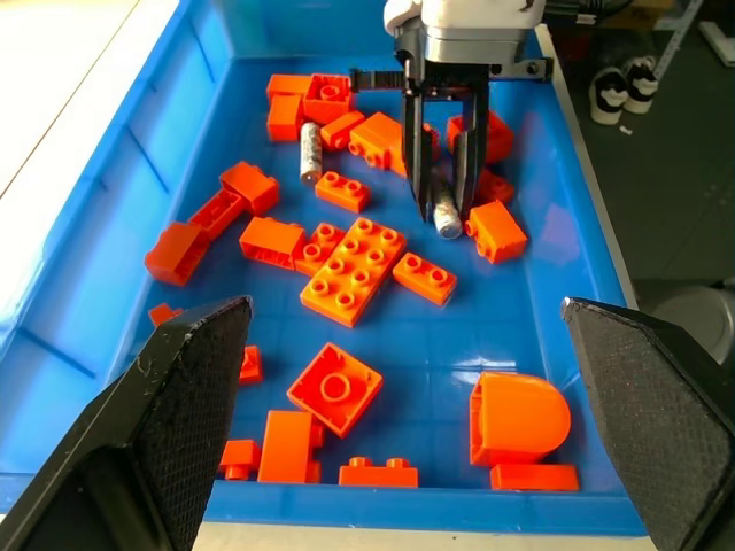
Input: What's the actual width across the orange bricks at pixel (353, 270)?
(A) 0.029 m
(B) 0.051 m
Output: (A) 0.029 m
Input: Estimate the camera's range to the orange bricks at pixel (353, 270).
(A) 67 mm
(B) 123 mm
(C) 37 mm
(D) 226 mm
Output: (D) 226 mm
